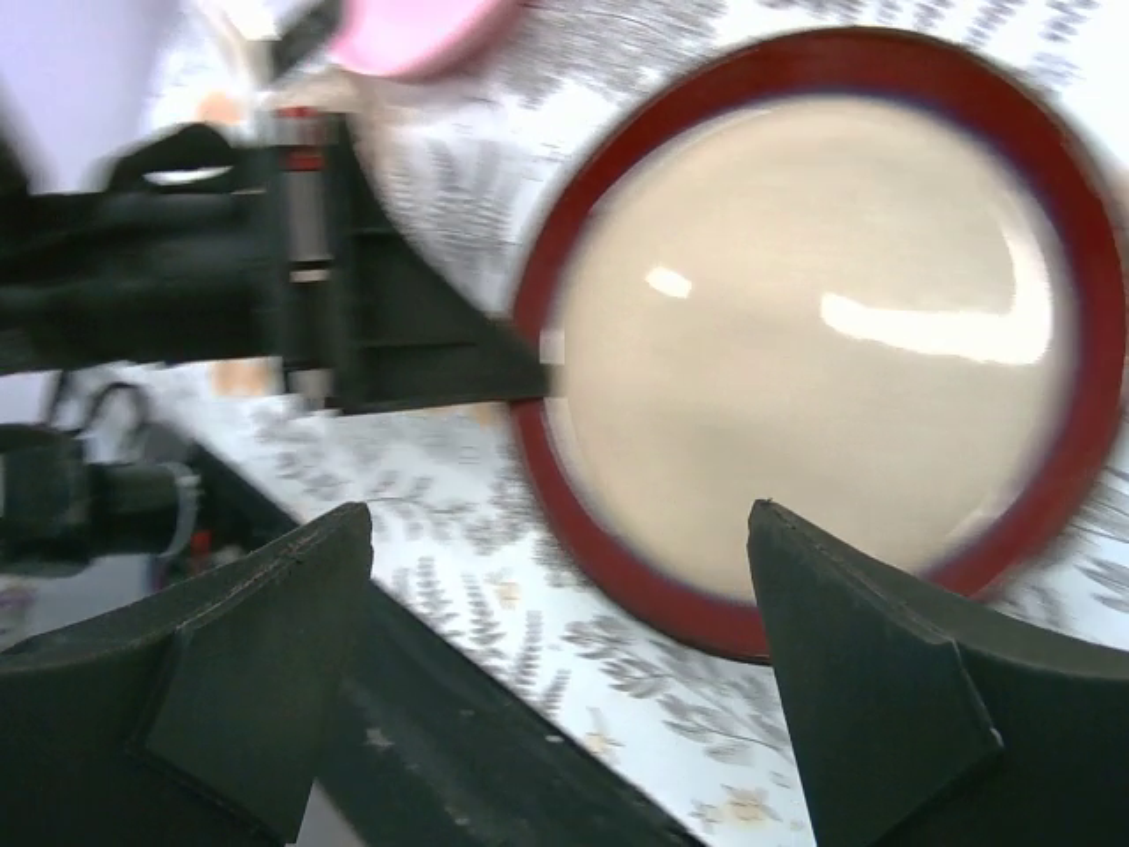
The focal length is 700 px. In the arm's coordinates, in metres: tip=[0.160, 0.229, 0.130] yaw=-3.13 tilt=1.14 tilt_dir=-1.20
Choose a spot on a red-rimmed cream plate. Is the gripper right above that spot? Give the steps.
Red-rimmed cream plate: at (824, 290)
Spot straight below the gripper: (758, 525)
Offset right in the image ≈ 0.028 m
Offset up in the image ≈ 0.077 m
Image right, in the arm's axes = (cos(yaw), sin(yaw)) = (cos(-3.13), sin(-3.13)) = (-1.000, -0.012)
Image up, in the arm's axes = (-sin(yaw), cos(yaw)) = (0.012, -1.000)
Move = offset right × image right + offset up × image up = 0.028 × (-1.000, -0.012) + 0.077 × (0.012, -1.000) = (-0.027, -0.077) m
Target = tip + move = (0.160, 0.229) + (-0.027, -0.077) = (0.133, 0.152) m
Length of the move = √((-0.027)² + (-0.077)²) = 0.082 m
Lined up (within 0.02 m)? 0.082 ≥ 0.02, so no
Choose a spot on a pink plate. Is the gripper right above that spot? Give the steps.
Pink plate: at (394, 39)
Spot straight below the gripper: (758, 525)
Offset right in the image ≈ -0.210 m
Offset up in the image ≈ 0.281 m
Image right, in the arm's axes = (cos(yaw), sin(yaw)) = (cos(-3.13), sin(-3.13)) = (-1.000, -0.012)
Image up, in the arm's axes = (-sin(yaw), cos(yaw)) = (0.012, -1.000)
Move = offset right × image right + offset up × image up = -0.210 × (-1.000, -0.012) + 0.281 × (0.012, -1.000) = (0.213, -0.278) m
Target = tip + move = (0.160, 0.229) + (0.213, -0.278) = (0.373, -0.049) m
Length of the move = √(0.213² + (-0.278)²) = 0.350 m
Lined up (within 0.02 m)? 0.350 ≥ 0.02, so no
